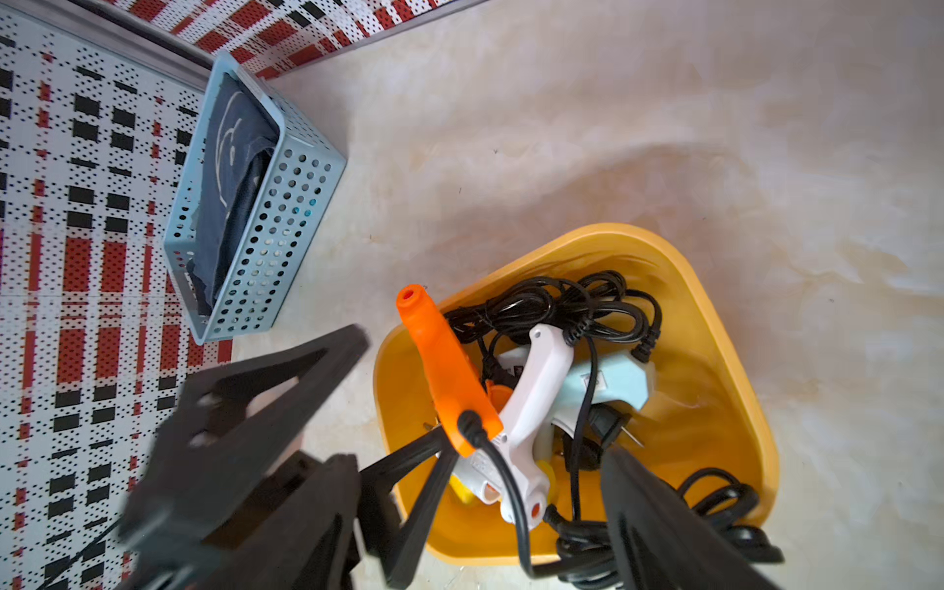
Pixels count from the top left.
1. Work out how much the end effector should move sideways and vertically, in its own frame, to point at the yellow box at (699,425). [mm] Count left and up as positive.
(-142, -77)
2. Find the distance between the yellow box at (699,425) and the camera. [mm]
209
